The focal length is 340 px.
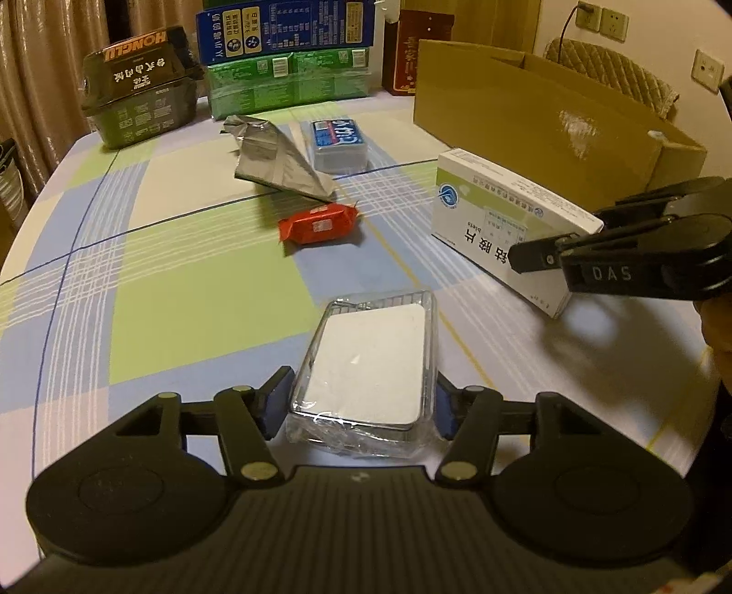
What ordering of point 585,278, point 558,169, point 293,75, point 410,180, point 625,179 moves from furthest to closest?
point 293,75, point 410,180, point 558,169, point 625,179, point 585,278

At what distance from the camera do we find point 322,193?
26.3 centimetres

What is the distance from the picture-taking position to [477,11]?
0.65m

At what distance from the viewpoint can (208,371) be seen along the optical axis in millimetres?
174

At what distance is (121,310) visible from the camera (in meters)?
0.20

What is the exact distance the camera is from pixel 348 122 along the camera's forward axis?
0.34 m

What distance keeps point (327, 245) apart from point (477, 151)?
20.5 cm

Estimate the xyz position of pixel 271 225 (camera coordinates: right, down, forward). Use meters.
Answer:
(-0.075, -0.054, 0.259)

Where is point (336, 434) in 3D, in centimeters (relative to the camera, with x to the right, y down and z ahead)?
(-1.2, 5.4, 12.6)

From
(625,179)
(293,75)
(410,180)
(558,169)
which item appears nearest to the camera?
(625,179)

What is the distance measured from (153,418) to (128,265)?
214mm

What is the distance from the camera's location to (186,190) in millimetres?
299

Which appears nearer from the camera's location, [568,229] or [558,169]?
[568,229]

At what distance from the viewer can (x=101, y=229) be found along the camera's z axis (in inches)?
10.25

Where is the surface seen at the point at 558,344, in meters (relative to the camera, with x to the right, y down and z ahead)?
(0.123, 0.031, 0.195)

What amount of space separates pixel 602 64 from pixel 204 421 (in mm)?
942

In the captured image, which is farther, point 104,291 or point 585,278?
point 104,291

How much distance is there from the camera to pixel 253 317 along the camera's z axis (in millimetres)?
201

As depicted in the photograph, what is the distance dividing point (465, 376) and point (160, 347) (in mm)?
181

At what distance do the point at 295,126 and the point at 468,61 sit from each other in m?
0.24

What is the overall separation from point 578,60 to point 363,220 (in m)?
0.79

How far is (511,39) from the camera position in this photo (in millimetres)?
714

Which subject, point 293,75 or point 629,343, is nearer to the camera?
point 629,343
